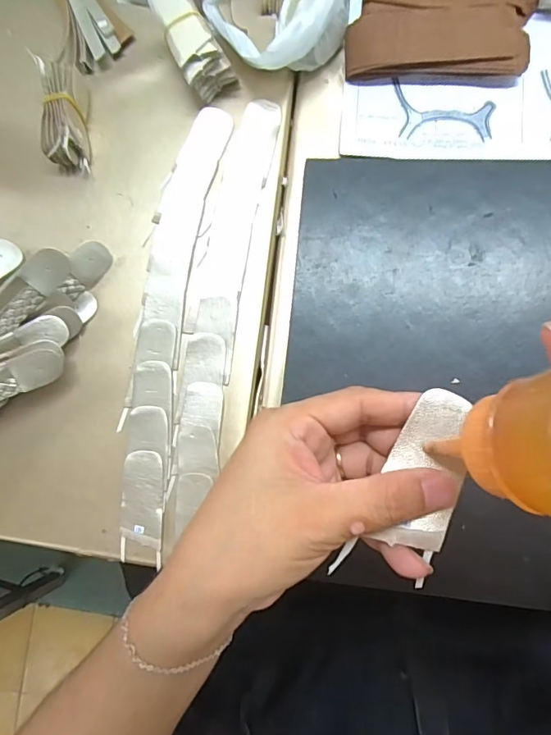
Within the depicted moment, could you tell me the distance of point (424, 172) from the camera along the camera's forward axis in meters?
0.337

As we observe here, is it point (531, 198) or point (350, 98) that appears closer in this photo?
point (531, 198)

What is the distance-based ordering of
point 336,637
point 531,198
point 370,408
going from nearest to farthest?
point 370,408, point 531,198, point 336,637

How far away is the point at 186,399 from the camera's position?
0.353 metres

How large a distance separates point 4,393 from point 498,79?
0.443 metres

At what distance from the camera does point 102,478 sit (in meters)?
0.355

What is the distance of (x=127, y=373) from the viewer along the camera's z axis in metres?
0.360

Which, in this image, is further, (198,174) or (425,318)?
(198,174)

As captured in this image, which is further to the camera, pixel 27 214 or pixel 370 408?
pixel 27 214

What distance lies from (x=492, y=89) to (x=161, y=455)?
1.249ft

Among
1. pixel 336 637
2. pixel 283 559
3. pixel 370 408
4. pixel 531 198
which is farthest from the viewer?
pixel 336 637

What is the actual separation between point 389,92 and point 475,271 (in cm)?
16.7

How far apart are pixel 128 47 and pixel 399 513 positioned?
0.435 metres

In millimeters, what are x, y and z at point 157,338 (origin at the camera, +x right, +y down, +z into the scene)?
(-92, -23, 359)

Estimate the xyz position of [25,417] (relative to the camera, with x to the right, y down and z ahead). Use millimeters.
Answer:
(-199, 40, 368)

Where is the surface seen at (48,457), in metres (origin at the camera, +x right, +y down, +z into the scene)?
(-0.179, 0.071, 0.366)

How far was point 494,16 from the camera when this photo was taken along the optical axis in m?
0.344

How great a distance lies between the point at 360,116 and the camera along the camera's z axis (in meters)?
0.368

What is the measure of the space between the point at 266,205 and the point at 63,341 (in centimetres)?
19.2

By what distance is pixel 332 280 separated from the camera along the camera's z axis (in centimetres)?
33.7

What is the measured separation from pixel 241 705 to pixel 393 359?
0.278 meters

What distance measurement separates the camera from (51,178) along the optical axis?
0.395 meters

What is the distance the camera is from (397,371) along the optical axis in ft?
1.065
